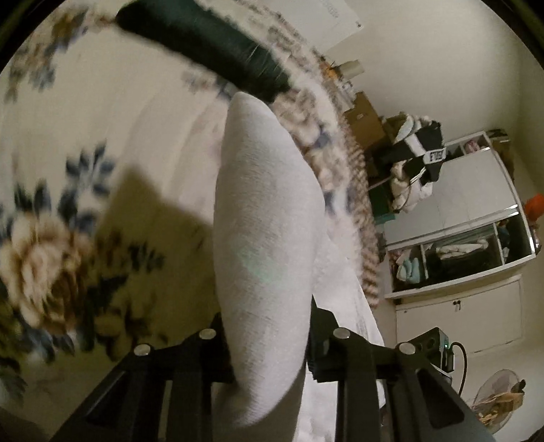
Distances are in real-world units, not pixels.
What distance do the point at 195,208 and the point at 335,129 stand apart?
0.557 m

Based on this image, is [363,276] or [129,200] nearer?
[129,200]

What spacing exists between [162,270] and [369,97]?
7.342 ft

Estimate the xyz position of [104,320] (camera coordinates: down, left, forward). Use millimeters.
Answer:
(77, 135, 124)

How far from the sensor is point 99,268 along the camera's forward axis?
0.436 ft

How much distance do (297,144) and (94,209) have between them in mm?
348

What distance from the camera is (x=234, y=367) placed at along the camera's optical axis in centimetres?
6.6

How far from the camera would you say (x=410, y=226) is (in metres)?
2.152

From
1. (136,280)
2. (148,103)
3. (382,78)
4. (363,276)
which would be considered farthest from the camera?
(382,78)

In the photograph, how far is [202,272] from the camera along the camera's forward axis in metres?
0.205

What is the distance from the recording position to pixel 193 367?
5.8 cm

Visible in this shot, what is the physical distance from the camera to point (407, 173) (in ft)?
4.762

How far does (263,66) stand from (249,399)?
16.16 inches

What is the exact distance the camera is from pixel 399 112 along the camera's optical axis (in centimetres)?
169.1

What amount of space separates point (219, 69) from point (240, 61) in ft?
0.113

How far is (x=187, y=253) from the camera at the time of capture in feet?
0.648

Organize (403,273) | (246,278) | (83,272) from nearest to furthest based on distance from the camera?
1. (246,278)
2. (83,272)
3. (403,273)

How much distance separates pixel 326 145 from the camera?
50.4cm

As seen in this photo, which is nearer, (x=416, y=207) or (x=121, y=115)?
(x=121, y=115)

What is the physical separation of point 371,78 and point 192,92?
196.8cm

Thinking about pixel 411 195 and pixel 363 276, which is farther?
pixel 411 195

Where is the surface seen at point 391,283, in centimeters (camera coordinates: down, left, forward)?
(70.1, -137.3, 218.5)

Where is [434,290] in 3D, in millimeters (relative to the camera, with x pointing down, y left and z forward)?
(800, -1951, 2001)
